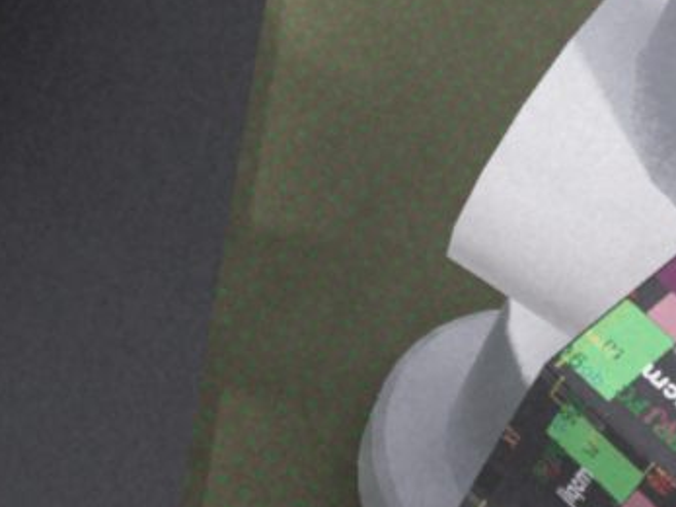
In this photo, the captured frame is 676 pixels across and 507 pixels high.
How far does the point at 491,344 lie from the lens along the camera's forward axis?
1.714 ft

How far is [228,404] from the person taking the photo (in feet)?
1.99

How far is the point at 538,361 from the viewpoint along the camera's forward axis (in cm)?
48.3

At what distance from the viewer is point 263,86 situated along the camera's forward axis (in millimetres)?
690

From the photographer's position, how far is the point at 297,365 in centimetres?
61.9

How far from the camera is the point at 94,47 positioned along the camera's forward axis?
321 millimetres

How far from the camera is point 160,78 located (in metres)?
0.32

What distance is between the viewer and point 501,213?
428 millimetres
